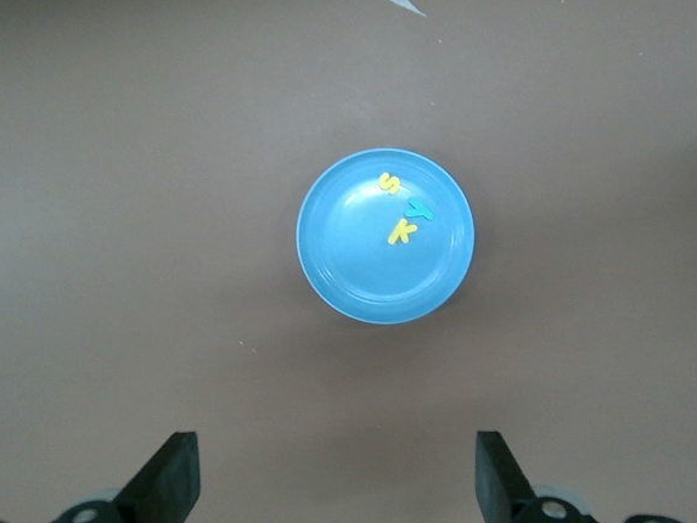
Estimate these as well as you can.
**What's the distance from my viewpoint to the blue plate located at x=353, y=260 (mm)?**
That's 545 mm.

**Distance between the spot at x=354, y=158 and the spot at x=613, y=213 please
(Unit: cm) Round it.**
Somewhere around 30 cm.

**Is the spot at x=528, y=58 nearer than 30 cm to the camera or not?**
No

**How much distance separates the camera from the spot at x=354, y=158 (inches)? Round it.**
20 in or so.

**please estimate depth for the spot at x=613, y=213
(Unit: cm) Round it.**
It's about 53 cm away.

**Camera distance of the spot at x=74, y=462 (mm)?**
Around 616 mm.

